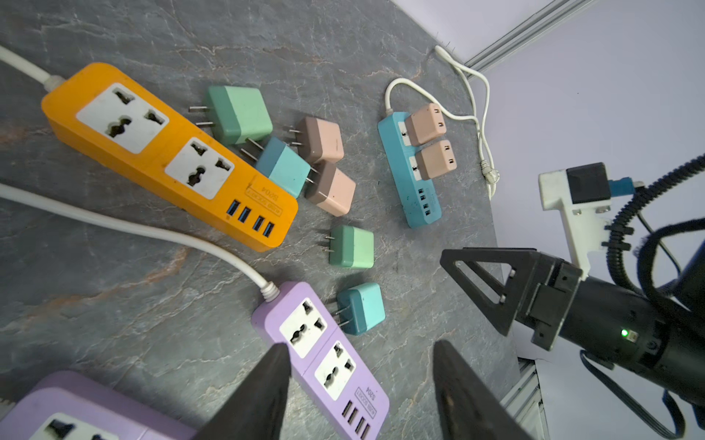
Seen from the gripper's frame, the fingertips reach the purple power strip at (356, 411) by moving 0.1 cm right, 16.5 cm down and 6.7 cm forward.
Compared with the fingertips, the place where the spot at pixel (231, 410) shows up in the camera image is lower.
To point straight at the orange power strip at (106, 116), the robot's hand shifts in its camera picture up.
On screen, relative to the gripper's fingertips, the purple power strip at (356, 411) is lower.
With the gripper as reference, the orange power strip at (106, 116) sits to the left.
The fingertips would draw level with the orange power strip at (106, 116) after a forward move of 10.5 cm.
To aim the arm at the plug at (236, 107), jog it 10.1 cm left and 7.1 cm up.
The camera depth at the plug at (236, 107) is 21.2 cm.
